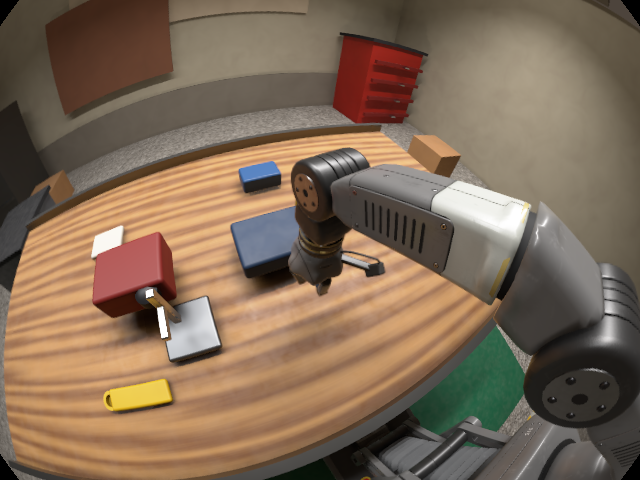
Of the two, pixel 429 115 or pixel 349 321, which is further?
pixel 429 115

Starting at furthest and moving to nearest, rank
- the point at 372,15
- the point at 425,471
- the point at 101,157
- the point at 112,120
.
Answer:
the point at 372,15 > the point at 101,157 > the point at 112,120 > the point at 425,471

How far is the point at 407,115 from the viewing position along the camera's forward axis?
10.721 feet

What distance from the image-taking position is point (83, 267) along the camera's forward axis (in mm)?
422

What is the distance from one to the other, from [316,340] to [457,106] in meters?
3.68

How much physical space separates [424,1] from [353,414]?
4734mm

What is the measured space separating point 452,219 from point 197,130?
3447mm

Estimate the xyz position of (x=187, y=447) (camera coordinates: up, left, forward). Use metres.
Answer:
(-0.379, 0.242, 0.251)

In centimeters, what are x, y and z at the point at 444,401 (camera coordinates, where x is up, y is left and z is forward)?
(-97.7, -75.3, 102.2)

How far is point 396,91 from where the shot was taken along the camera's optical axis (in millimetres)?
2928

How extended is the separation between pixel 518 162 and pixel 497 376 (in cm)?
254.6

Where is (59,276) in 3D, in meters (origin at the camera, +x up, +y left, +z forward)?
(-0.113, 0.806, 0.380)

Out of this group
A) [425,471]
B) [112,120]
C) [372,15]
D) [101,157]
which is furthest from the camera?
[372,15]

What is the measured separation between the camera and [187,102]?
248.3cm

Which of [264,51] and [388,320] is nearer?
[388,320]

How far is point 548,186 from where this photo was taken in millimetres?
1786

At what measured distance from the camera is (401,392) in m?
0.37

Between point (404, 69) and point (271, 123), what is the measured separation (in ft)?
7.06

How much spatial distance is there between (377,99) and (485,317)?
10.582ft

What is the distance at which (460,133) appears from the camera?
108.48 inches

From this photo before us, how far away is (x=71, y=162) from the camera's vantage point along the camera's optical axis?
6.237 feet

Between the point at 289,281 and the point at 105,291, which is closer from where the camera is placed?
the point at 105,291

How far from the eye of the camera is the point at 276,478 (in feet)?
2.32
